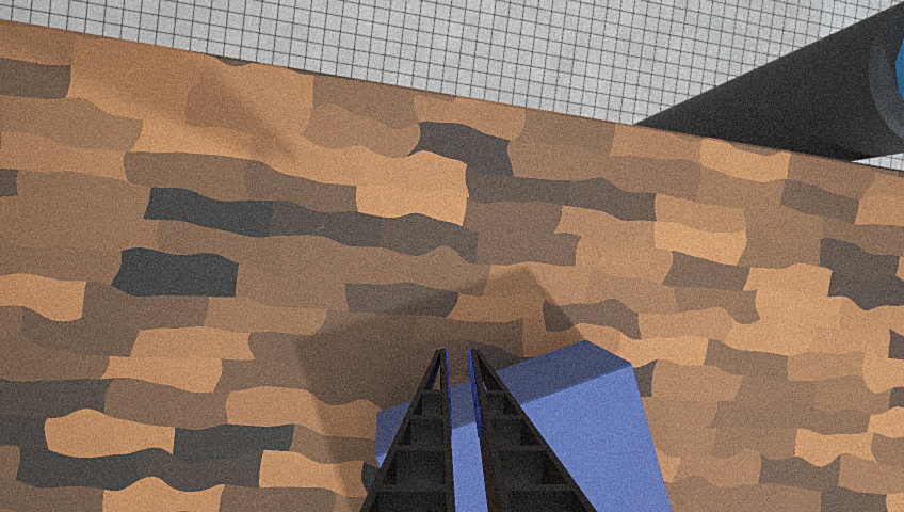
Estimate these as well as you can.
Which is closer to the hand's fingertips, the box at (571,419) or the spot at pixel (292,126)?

the box at (571,419)

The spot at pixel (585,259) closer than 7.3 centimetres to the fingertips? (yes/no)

no

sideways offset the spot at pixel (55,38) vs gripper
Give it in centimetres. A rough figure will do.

left by 19 centimetres

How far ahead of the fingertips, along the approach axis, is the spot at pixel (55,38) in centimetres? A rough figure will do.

about 11 centimetres

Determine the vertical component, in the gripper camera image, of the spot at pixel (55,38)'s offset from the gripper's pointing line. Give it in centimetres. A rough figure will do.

up by 12 centimetres

